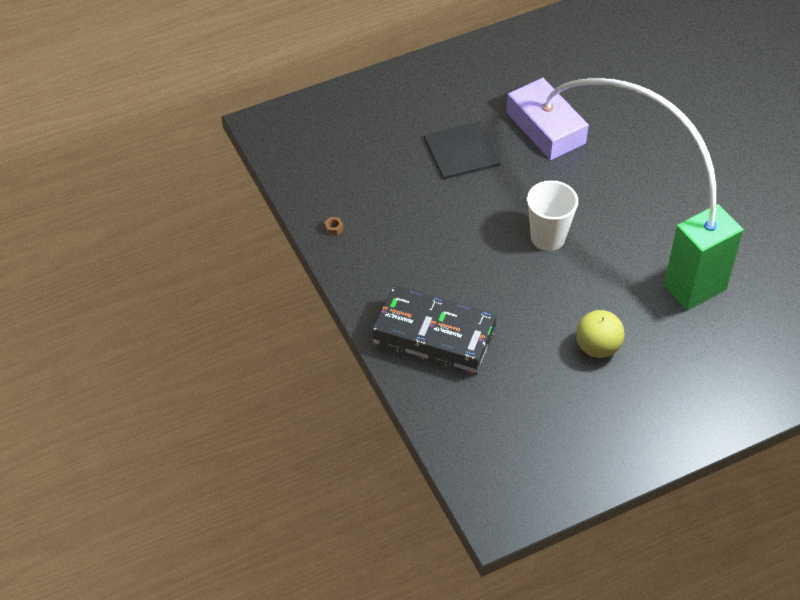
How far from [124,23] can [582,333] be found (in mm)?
1861

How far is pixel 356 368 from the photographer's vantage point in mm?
3024

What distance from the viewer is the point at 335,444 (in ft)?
9.569

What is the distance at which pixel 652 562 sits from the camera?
2765 mm

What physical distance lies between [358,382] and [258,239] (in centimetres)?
42.6

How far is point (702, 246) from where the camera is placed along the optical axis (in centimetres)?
215.0

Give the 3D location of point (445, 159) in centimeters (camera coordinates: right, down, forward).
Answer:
(7.3, -22.5, 243.4)

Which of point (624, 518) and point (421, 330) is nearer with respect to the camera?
point (421, 330)

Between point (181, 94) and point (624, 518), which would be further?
point (181, 94)

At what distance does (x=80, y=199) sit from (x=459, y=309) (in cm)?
135.2

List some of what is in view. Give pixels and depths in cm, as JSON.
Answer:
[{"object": "tile", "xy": [462, 150], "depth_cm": 244.6}, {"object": "nut", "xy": [333, 222], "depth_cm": 235.5}]

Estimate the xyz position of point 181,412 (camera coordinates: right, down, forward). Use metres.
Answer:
(-0.426, 0.219, 2.960)

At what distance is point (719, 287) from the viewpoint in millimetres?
2264

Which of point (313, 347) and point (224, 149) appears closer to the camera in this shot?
point (313, 347)

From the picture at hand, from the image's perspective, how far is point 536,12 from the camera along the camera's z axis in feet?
8.708

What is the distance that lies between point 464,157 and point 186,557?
0.917 meters

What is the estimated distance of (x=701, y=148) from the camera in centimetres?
209.6

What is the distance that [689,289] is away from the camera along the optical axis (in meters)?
2.226
